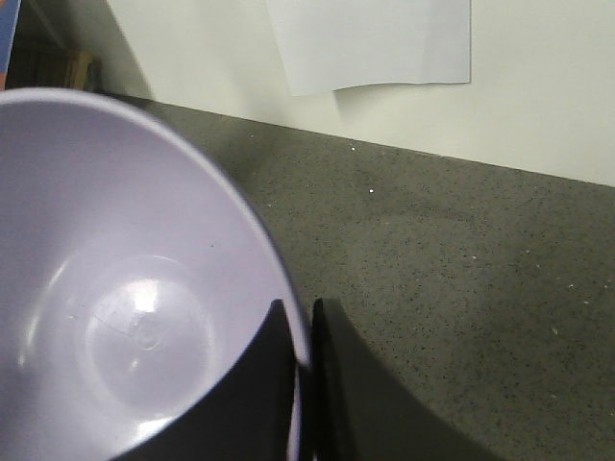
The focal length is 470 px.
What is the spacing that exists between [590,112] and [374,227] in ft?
0.790

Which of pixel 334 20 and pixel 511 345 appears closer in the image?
pixel 511 345

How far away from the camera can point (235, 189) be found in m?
0.116

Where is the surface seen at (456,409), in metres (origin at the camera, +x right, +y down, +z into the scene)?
(0.120, 0.154, 0.393)

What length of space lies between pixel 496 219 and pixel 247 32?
39.6cm

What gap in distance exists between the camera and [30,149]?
0.419ft

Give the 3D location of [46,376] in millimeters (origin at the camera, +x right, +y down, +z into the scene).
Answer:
(-85, 49, 152)

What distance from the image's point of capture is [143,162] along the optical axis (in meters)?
0.131

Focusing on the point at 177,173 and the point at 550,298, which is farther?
the point at 550,298

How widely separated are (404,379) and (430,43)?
0.329 m

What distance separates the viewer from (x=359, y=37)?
50.1 cm

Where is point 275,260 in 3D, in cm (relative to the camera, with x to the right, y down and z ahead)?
(-0.8, 0.9, 11.2)

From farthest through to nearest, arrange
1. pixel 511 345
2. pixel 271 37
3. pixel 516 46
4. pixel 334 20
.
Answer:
pixel 271 37 > pixel 334 20 > pixel 516 46 > pixel 511 345

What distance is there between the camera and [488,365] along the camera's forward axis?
0.410 meters

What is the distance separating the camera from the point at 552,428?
367 millimetres

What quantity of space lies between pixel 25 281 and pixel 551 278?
0.437m

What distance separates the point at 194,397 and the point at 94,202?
6.8cm

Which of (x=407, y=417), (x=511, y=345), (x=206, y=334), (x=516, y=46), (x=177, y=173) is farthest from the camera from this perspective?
(x=516, y=46)

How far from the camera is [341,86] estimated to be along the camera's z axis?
556 millimetres

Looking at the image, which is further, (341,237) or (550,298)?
(341,237)

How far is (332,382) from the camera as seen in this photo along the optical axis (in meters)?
0.079

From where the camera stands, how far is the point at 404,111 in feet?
1.899

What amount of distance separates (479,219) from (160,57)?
1.888 ft
